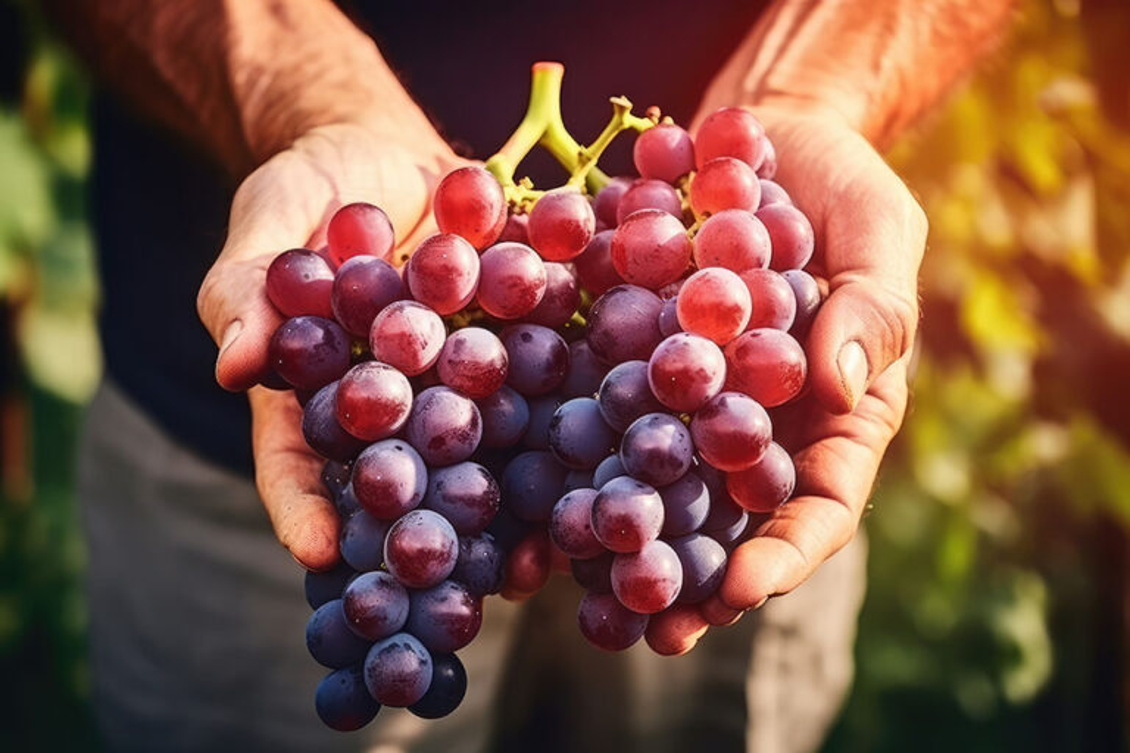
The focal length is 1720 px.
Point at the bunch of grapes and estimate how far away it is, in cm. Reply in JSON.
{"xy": [542, 400], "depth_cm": 52.5}
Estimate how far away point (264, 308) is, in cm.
52.7
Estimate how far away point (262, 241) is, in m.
0.55
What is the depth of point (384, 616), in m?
0.49
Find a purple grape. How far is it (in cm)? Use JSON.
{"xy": [445, 616], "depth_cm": 49.7}
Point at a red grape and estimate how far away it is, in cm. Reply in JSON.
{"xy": [471, 206], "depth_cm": 51.8}
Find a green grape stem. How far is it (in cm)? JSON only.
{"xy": [556, 138], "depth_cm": 56.7}
